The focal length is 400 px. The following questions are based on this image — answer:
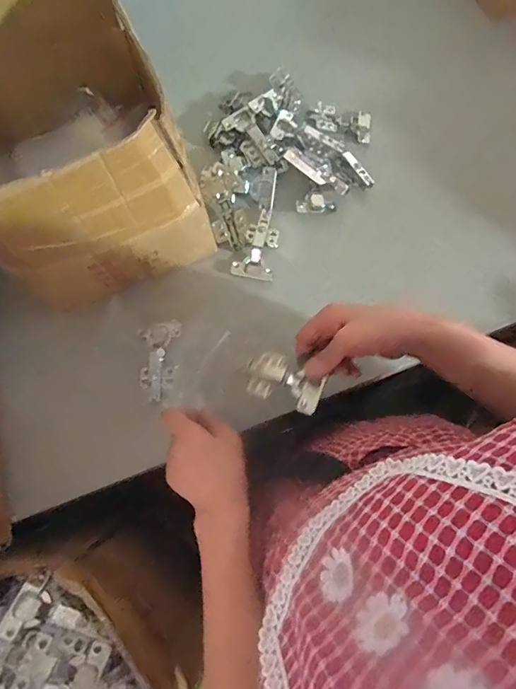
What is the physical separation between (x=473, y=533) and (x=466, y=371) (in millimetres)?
241

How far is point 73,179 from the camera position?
356 mm

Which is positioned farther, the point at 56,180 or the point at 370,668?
the point at 56,180

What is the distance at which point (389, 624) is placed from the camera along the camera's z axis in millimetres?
189

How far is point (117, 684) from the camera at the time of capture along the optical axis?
396mm

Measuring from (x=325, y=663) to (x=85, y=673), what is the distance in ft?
1.065

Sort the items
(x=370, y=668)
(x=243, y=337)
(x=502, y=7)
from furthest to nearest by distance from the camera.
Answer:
(x=502, y=7) → (x=243, y=337) → (x=370, y=668)

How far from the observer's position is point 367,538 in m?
0.222

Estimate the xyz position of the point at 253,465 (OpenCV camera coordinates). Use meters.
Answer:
(-0.008, 0.200, 0.663)

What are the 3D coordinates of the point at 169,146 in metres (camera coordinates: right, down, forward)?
(-0.085, -0.191, 0.388)

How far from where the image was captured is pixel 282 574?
0.257 m

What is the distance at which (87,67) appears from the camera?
618 millimetres

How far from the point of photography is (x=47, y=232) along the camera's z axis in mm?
400

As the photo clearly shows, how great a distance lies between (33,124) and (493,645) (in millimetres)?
802

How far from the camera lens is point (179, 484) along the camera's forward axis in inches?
17.08

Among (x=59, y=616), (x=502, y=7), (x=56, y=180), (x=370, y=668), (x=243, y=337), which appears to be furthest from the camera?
(x=502, y=7)

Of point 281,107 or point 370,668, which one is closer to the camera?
point 370,668

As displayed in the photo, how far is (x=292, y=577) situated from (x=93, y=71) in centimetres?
73.9

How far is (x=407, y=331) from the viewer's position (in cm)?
39.3

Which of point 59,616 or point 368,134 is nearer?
point 59,616

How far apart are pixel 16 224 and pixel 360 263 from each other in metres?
0.435

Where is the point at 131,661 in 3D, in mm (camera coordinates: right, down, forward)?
(-123, 309, 391)

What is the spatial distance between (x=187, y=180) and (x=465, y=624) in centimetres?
43.0
